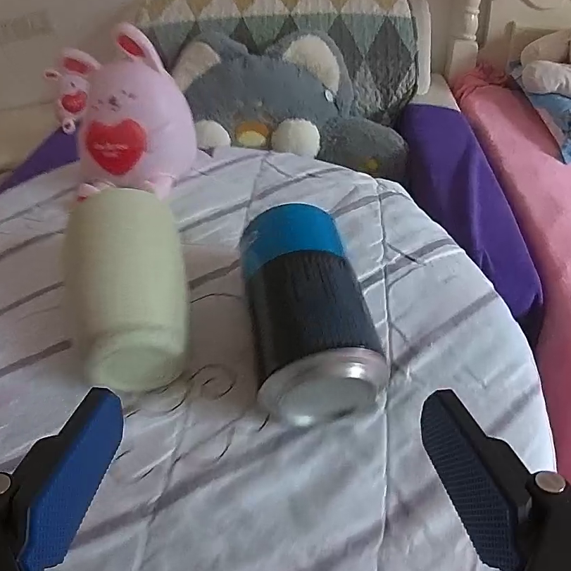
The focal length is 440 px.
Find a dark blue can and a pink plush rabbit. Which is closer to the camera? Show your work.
Dark blue can: at (319, 355), depth ≈ 18.5 cm
Pink plush rabbit: at (136, 139), depth ≈ 34.1 cm
Comparison: 18.5 < 34.1
Closer to the camera: dark blue can
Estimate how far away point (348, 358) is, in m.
0.18
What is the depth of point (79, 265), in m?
0.23
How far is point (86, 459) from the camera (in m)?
0.09
